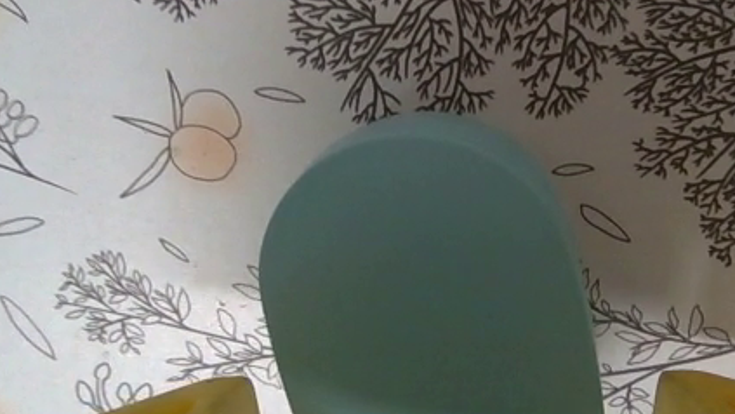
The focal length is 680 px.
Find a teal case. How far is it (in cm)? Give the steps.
Pixel: (435, 331)
Edges: (280, 377), (586, 300)
Size in pixels = √((586 - 280)² + (377 - 300)²) = 316 px
Actual size ≈ 3.9 cm
Distance from the camera = focal length × actual size / size in pixels = 680 × 3.9 / 316 = 8.4 cm
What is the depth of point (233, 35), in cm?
10.2
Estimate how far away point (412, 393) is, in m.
0.083
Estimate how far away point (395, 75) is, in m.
0.101
